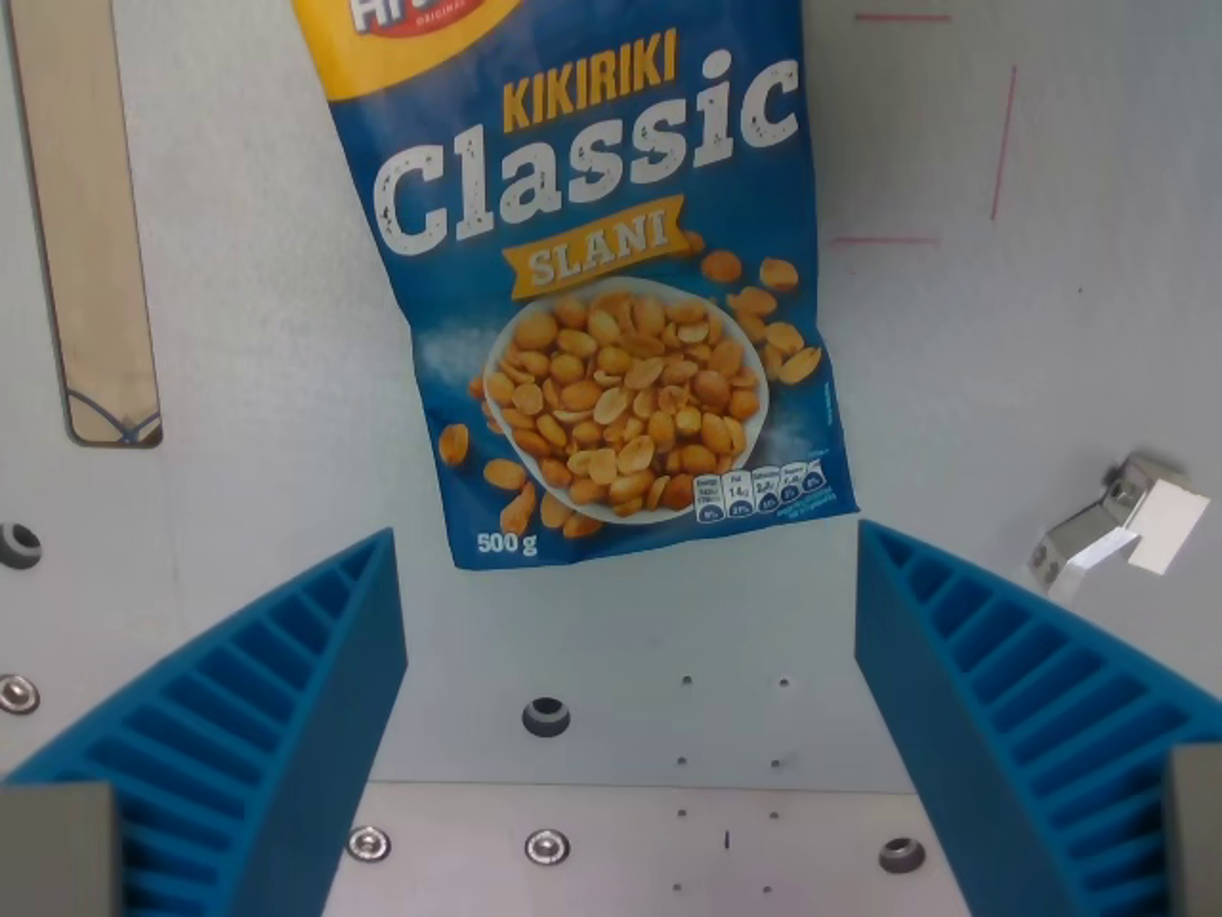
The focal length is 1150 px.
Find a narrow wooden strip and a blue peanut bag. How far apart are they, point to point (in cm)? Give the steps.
Narrow wooden strip: at (86, 211), depth ≈ 41.9 cm
Blue peanut bag: at (602, 289), depth ≈ 38.3 cm
Offset in the image plane ≈ 18.9 cm
Depth offset = 41.9 - 38.3 = 3.6 cm
Straight-line distance = √(offset in the image plane² + depth offset²) = √(18.9² + 3.6²) = 19.2 cm
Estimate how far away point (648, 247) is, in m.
0.374
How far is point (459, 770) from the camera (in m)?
0.536
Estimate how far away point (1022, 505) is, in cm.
46.7
